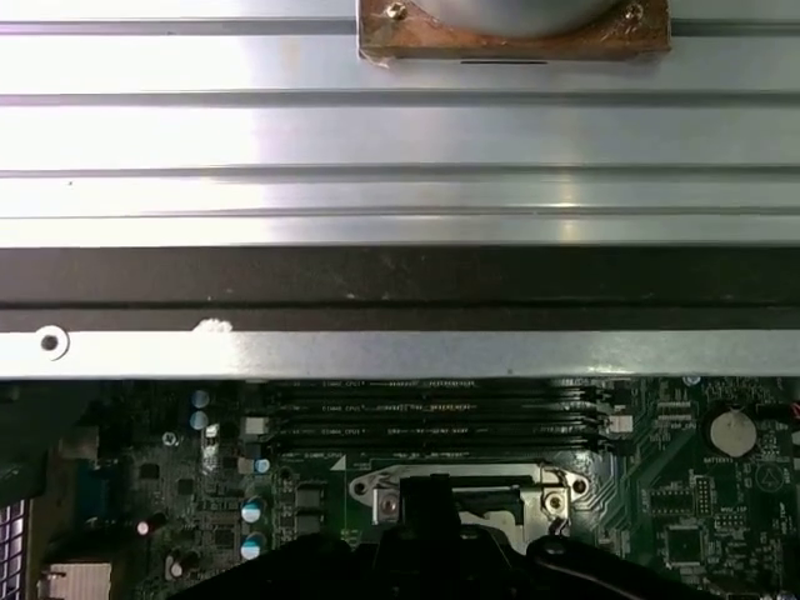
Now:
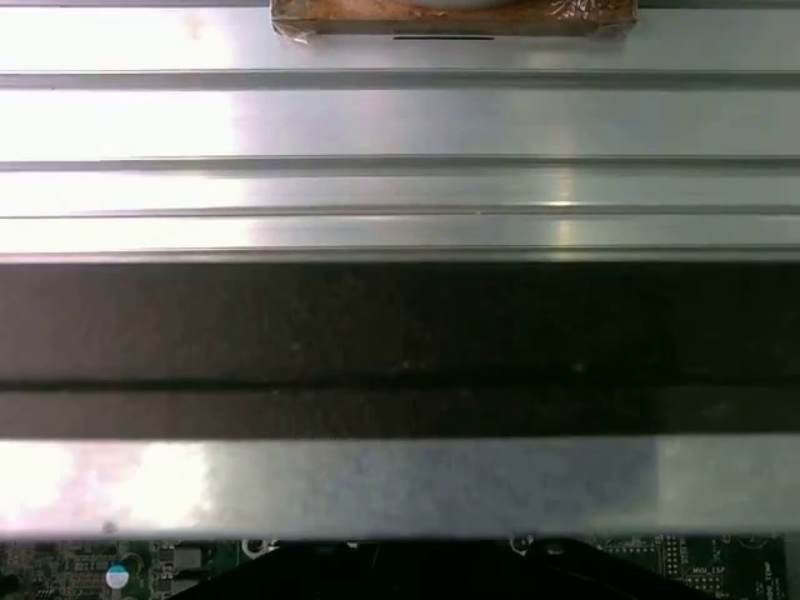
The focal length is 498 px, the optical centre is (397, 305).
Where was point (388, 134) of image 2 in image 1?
[456, 145]
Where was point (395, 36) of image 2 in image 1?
[463, 61]
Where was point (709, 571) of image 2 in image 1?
[734, 510]
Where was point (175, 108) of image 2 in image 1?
[273, 122]
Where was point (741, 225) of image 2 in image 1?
[758, 223]
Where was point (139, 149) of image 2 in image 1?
[242, 158]
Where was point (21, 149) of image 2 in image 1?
[141, 158]
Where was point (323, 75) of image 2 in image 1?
[400, 94]
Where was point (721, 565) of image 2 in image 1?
[744, 505]
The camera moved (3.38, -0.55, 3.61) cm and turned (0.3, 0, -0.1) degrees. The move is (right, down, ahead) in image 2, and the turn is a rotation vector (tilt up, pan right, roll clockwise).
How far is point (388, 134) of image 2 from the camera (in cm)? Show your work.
Match in image 1: (456, 145)
Lens distortion: small
Corrected for the turn = (456, 145) rotated by (-0.3, 0, 0.1) degrees = (456, 148)
Disparity in x = 456 - 388 = 68 px
Pixels from centre = 456 - 397 = 59 px
Depth = (focal length * move right - pixels from centre * move ahead) / disparity = (498 * 3.38 - 59 * 3.61) / 68 = (1683.24 - 212.99) / 68 = 1470.25 / 68 = 21.6 cm
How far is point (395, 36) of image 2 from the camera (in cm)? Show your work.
Match in image 1: (463, 61)
Lens distortion: small
Corrected for the turn = (463, 61) rotated by (-0.3, 0, 0.1) degrees = (463, 64)
Disparity in x = 463 - 395 = 68 px
Pixels from centre = 463 - 397 = 66 px
Depth = (focal length * move right - pixels from centre * move ahead) / disparity = (498 * 3.38 - 66 * 3.61) / 68 = (1683.24 - 238.26) / 68 = 1444.98 / 68 = 21.2 cm
